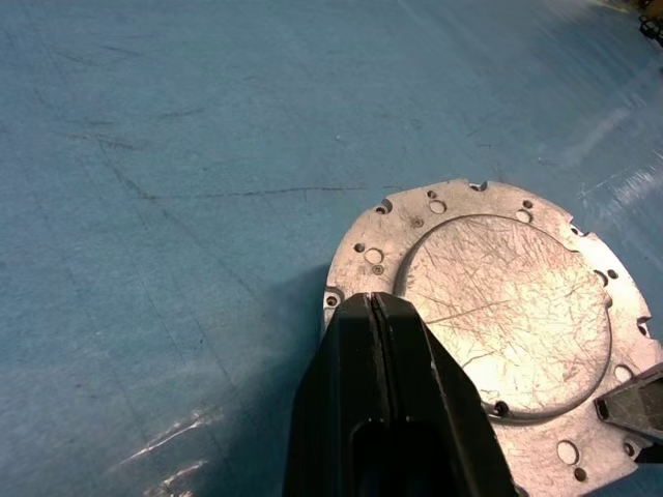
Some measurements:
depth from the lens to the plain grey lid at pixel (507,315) 111 millimeters
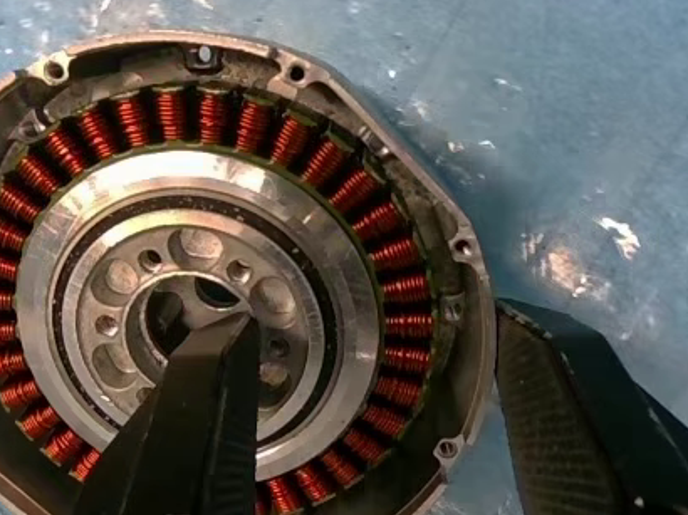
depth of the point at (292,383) 111 millimeters
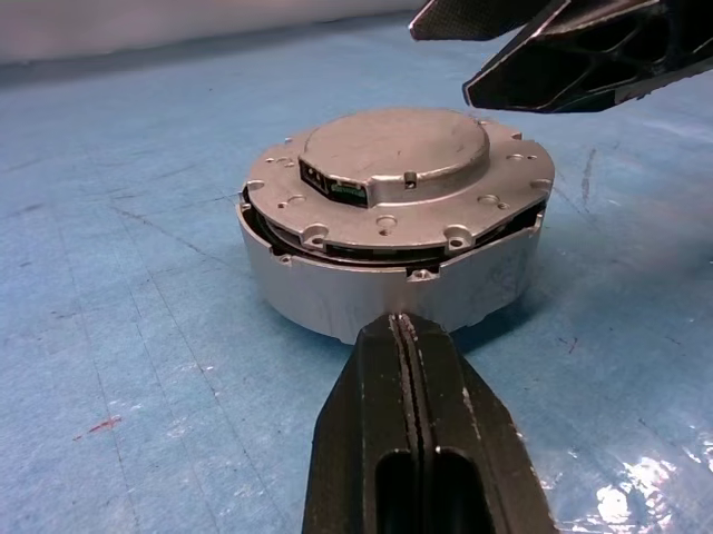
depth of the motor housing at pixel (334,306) 108 millimeters
